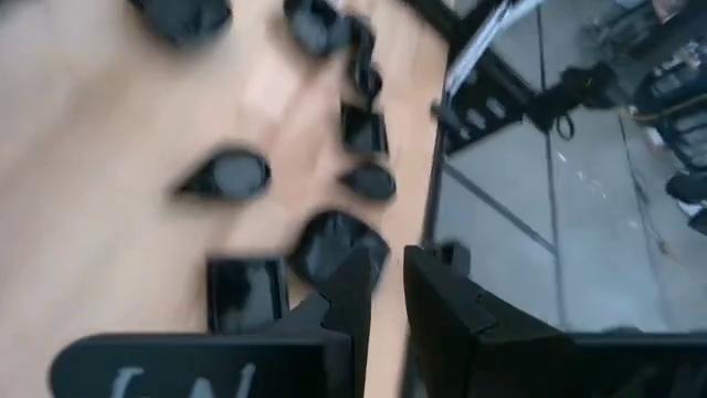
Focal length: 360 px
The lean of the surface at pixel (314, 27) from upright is 85°.
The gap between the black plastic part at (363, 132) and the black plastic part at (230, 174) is 10.5 cm.
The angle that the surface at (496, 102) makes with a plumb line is 6°.
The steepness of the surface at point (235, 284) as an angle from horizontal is 8°.
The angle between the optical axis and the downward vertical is 41°.
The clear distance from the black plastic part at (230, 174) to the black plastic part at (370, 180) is 8.2 cm.
